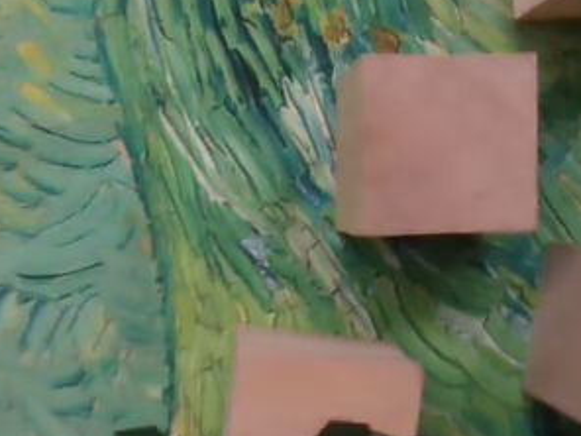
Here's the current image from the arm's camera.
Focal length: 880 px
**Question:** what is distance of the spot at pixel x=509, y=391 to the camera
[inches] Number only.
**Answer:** 13.8

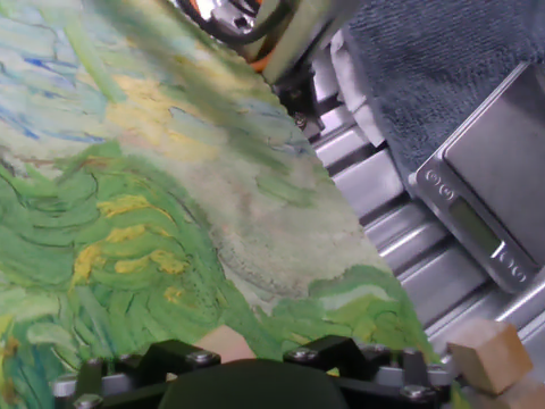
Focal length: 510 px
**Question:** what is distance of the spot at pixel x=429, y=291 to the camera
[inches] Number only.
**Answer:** 13.3

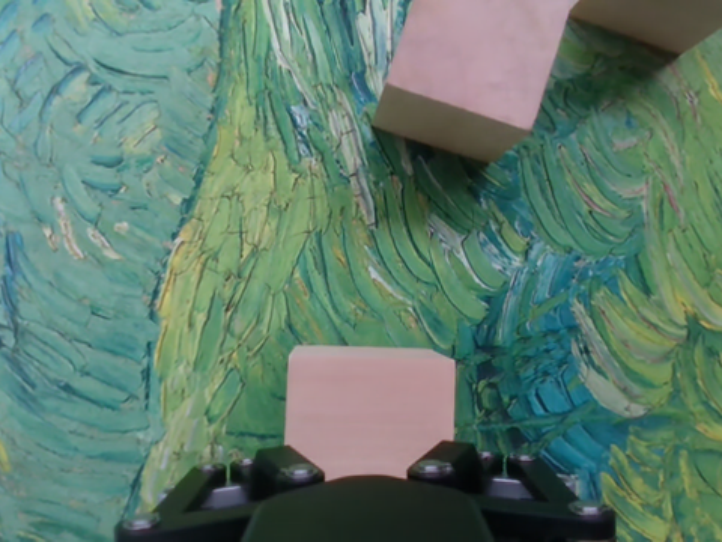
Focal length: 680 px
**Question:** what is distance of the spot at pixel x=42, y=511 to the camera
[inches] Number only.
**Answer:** 11.3

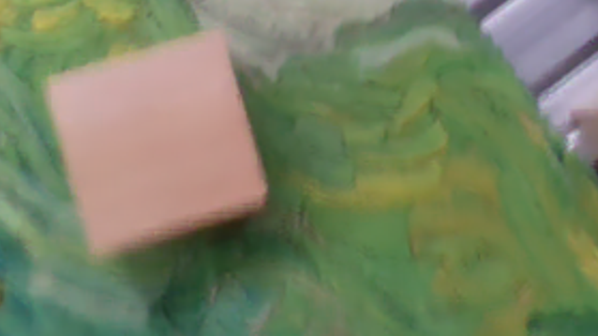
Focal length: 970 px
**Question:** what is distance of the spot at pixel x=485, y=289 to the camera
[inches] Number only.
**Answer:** 15.3

